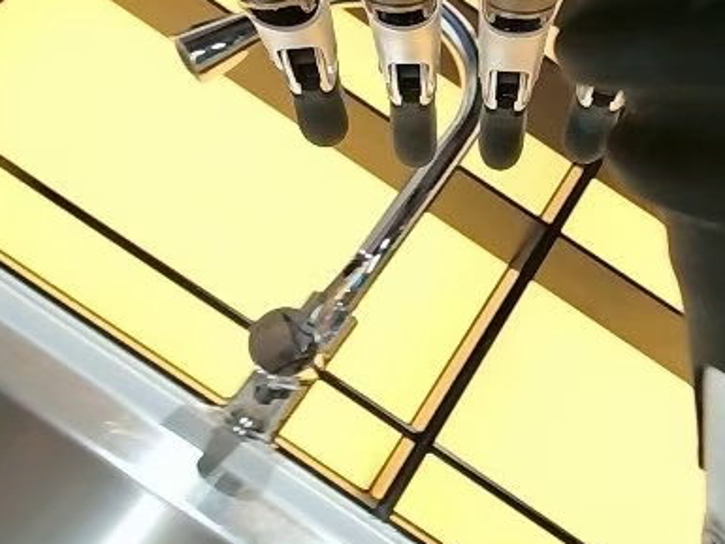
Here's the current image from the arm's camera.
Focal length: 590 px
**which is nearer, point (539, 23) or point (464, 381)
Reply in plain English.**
Looking at point (539, 23) and point (464, 381), what sits nearer the lens is point (539, 23).

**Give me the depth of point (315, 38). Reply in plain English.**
Point (315, 38) lies at roughly 150 mm from the camera.

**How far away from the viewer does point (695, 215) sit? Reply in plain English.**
The estimated depth of point (695, 215) from the camera is 59 mm.

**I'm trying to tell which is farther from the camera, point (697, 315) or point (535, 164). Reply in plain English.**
From the camera's viewpoint, the farther of point (697, 315) and point (535, 164) is point (535, 164).

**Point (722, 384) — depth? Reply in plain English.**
Measured from the camera, point (722, 384) is 69 mm away.

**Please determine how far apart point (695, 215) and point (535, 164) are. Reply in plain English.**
The direct distance between point (695, 215) and point (535, 164) works out to 788 mm.

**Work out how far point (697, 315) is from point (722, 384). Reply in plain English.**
Taking depth into account, point (697, 315) and point (722, 384) are 10 mm apart.

